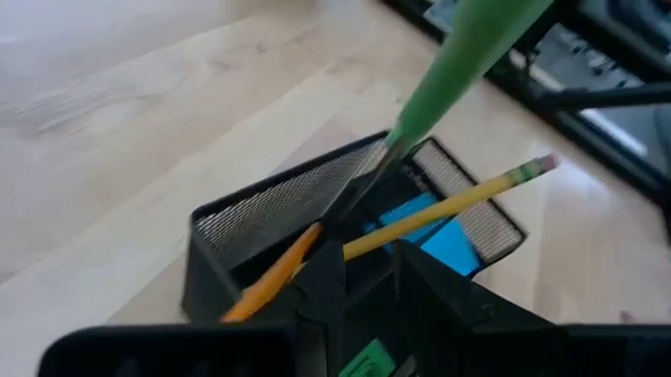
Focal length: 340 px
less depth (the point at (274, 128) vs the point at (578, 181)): point at (274, 128)
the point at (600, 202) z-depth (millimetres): 425
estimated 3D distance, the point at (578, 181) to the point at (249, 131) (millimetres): 414
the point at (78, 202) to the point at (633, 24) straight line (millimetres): 1085
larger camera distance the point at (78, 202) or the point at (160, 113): point at (160, 113)
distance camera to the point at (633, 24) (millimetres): 774
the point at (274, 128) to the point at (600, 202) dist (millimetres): 416
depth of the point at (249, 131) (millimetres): 266
